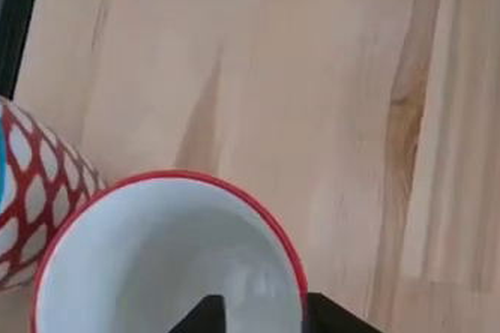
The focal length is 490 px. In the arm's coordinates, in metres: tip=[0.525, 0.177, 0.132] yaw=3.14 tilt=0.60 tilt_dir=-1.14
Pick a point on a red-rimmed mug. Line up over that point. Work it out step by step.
Red-rimmed mug: pixel (173, 239)
Going straight down, the gripper lands at: (317, 317)
Offset right in the image ≈ -0.044 m
Offset up in the image ≈ 0.028 m
Image right, in the arm's axes = (cos(yaw), sin(yaw)) = (cos(3.14), sin(3.14)) = (-1.000, 0.002)
Image up, in the arm's axes = (-sin(yaw), cos(yaw)) = (-0.002, -1.000)
Move = offset right · image right + offset up · image up = -0.044 · (-1.000, 0.002) + 0.028 · (-0.002, -1.000) = (0.044, -0.028) m
Target = tip + move = (0.525, 0.177) + (0.044, -0.028) = (0.569, 0.149) m
Distance to move = √(0.044² + (-0.028)²) = 0.052 m
Already lined up (within 0.02 m)? 0.052 ≥ 0.02, so no
